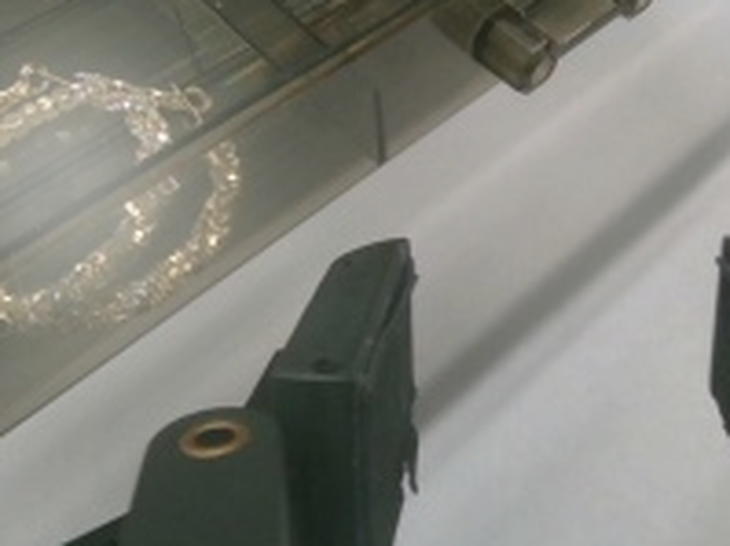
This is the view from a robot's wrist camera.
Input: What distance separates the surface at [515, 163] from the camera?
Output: about 213 millimetres
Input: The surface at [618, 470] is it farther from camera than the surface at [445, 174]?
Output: no
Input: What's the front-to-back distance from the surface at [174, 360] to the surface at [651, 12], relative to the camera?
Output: about 44 millimetres
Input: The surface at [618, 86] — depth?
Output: about 224 millimetres
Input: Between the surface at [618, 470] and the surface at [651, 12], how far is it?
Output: about 147 millimetres
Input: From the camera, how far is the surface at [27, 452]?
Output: about 186 millimetres
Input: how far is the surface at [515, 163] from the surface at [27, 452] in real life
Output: about 135 millimetres
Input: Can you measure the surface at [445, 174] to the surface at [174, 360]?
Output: about 83 millimetres
